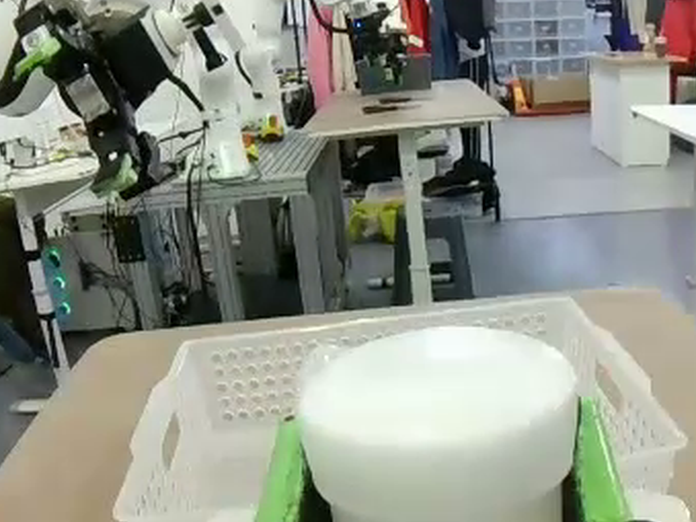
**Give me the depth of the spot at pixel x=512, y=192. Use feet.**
14.9

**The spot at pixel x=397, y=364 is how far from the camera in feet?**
0.5

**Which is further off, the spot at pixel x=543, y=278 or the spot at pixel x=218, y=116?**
spot at pixel x=543, y=278

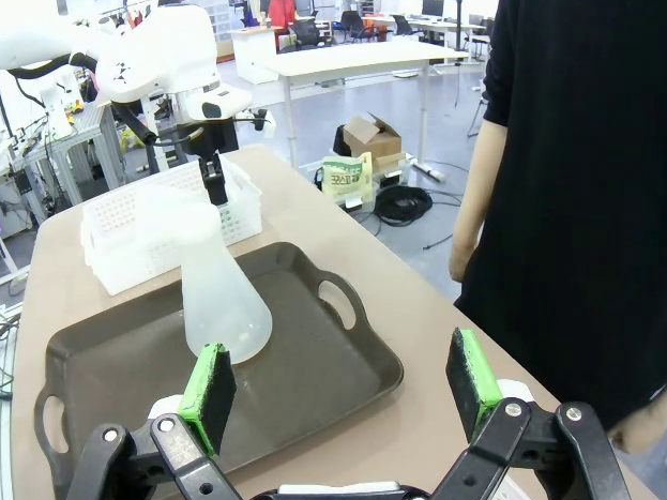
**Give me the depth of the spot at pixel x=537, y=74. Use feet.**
1.2

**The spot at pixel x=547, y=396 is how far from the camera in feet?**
1.2

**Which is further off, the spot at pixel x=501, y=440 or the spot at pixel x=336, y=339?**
spot at pixel x=336, y=339

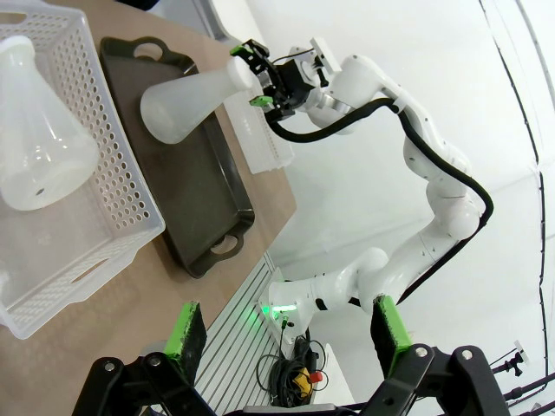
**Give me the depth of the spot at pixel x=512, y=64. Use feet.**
3.9

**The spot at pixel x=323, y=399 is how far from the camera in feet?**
3.5

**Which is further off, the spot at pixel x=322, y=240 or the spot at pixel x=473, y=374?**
spot at pixel x=322, y=240

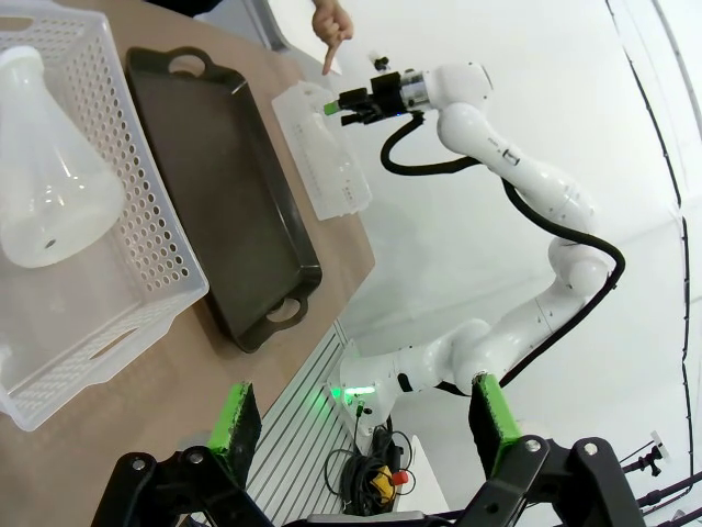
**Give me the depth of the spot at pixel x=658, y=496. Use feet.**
2.4

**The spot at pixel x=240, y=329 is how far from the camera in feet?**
1.5

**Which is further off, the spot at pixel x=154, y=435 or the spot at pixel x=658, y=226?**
spot at pixel x=658, y=226

